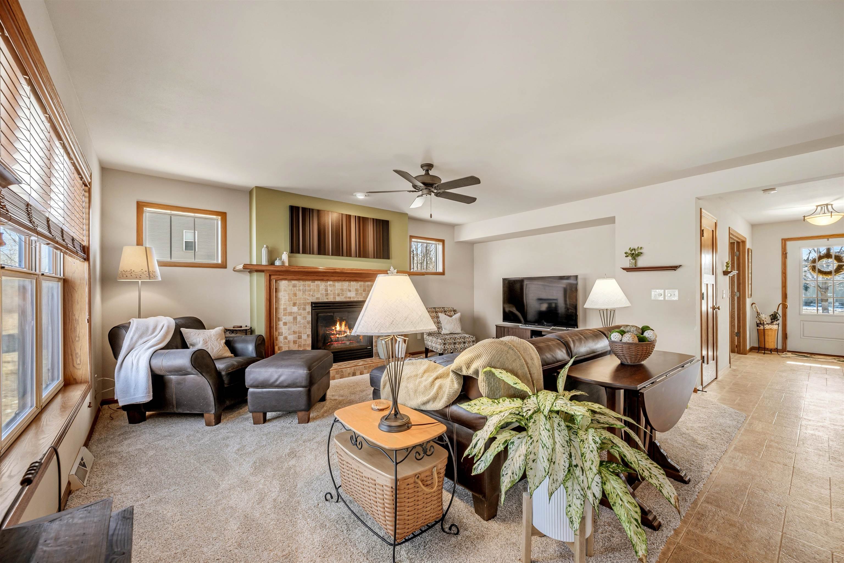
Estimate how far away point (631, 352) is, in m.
1.830
